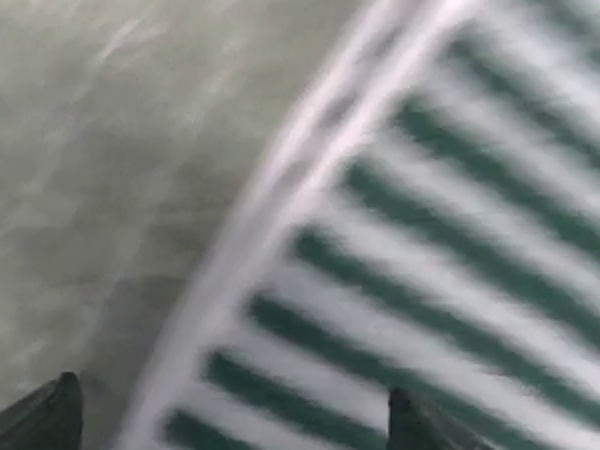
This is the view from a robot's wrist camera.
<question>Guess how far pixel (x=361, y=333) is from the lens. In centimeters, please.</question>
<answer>19.2</answer>
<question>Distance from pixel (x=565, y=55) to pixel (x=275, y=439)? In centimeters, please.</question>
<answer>11.6</answer>
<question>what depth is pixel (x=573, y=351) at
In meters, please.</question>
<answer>0.213</answer>
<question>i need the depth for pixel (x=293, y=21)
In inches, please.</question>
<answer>6.7</answer>
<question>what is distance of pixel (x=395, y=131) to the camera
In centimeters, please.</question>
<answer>18.3</answer>
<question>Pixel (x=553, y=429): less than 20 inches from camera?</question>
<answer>yes</answer>
